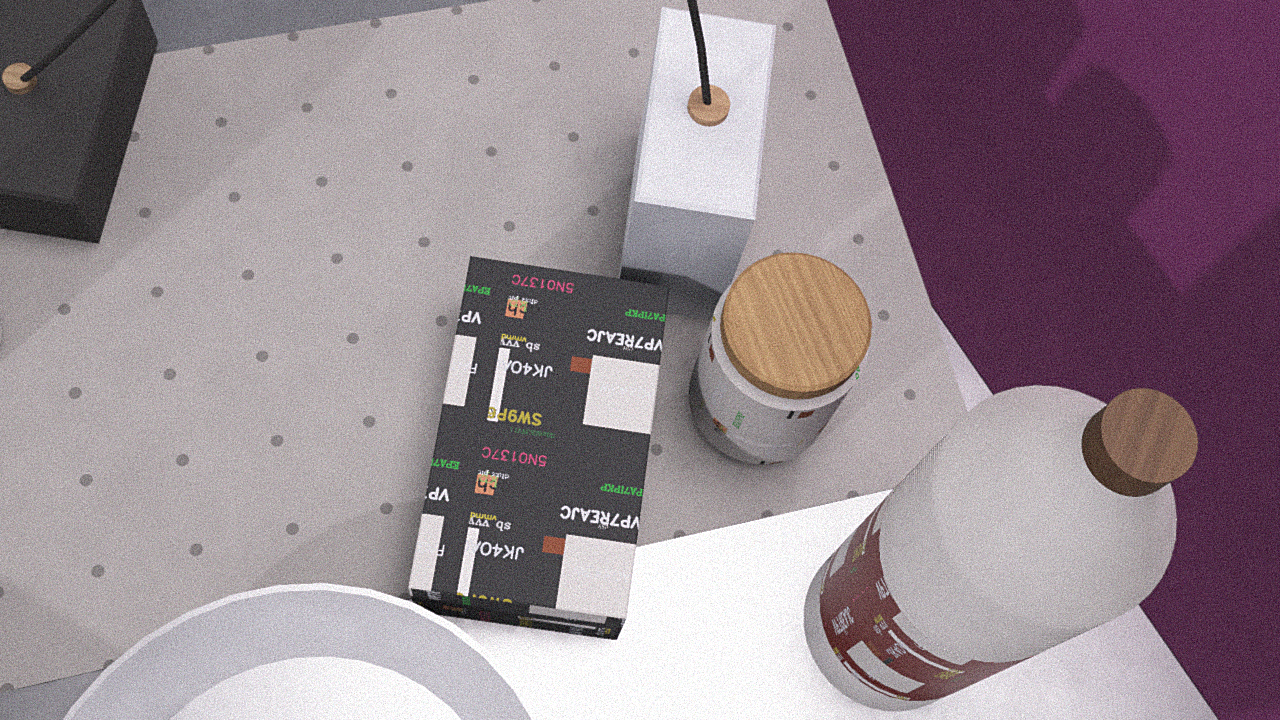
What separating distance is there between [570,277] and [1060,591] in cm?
31.1

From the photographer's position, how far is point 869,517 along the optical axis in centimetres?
62.1

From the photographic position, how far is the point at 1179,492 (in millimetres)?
1014

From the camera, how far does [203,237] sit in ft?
2.496

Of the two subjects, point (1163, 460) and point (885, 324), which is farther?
point (885, 324)

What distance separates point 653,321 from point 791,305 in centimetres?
8.0

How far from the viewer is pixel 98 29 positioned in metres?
0.744

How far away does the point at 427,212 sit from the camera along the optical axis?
77.8 cm

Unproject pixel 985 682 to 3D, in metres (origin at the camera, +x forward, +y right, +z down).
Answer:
(0.716, 0.173, 0.161)

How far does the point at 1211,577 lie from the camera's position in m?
1.029

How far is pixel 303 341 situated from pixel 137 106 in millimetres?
165

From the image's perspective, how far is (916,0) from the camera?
102.0 cm

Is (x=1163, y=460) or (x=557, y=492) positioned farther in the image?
(x=557, y=492)

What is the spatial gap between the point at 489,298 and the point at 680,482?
0.452 ft

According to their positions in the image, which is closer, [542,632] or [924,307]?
[542,632]

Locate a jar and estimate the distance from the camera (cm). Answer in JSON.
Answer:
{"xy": [779, 357], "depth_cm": 64.5}

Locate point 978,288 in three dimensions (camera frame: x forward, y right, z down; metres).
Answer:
(1.133, 0.268, -0.057)

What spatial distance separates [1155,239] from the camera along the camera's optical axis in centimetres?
90.4
